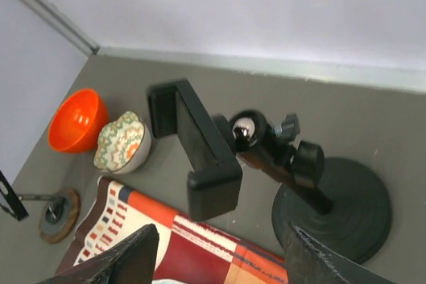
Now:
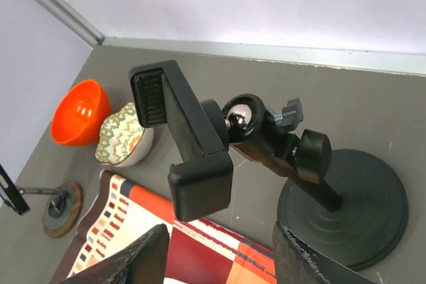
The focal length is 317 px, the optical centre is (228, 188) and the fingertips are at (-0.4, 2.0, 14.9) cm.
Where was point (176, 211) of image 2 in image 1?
[190, 214]
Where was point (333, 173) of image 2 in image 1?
[325, 179]
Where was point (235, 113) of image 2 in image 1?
[240, 126]
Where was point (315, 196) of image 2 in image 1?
[307, 201]
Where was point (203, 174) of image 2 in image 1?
[217, 180]
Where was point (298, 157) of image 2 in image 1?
[295, 165]
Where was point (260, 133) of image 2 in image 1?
[261, 144]
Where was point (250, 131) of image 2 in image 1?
[253, 142]
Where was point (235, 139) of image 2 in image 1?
[241, 149]
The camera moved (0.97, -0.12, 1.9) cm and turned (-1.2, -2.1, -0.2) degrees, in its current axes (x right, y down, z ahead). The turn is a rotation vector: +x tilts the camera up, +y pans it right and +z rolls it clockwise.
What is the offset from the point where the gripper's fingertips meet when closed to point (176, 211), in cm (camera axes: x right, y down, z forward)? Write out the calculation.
In image 1: (190, 214)
Lens distortion: small
Corrected for the turn = (190, 214) rotated by (1.2, 2.1, 0.2) degrees = (202, 207)
Shift in x = 202 - 176 = 26 px
Pixels from centre = 202 - 228 = -26 px
Depth = (focal length * move right - pixels from centre * move ahead) / shift = (317 * 0.97 - (-26) * 1.9) / 26 = (307.49 - (-49.4)) / 26 = 356.89 / 26 = 13.7 cm
Right of the camera = (x - centre x) * depth / focal length = (176 - 228) * 13.7 / 317 = -2.2 cm
Down from the camera = (y - centre y) * depth / focal length = (211 - 188) * 13.7 / 317 = 1.0 cm
From the fingertips = (right, down, depth) - fingertips = (-2.2, 1.0, 13.7) - (-0.4, 2.0, 14.9) = (-1.8, -1.0, -1.2) cm
Between the fingers? maybe
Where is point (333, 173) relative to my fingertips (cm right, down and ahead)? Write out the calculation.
In image 1: (325, 179)
Lens distortion: small
Corrected for the turn = (325, 179) rotated by (1.2, 2.1, 0.2) degrees = (338, 173)
Shift in x = 338 - 333 = 5 px, too small to triangulate
Depth: about 28.3 cm
Right of the camera = (x - centre x) * depth / focal length = (333 - 228) * 28.3 / 317 = 9.4 cm
Down from the camera = (y - centre y) * depth / focal length = (173 - 188) * 28.3 / 317 = -1.3 cm
From the fingertips = (right, down, depth) - fingertips = (9.4, -1.3, 28.3) - (-0.4, 2.0, 14.9) = (9.8, -3.3, 13.4) cm
Between the fingers? no
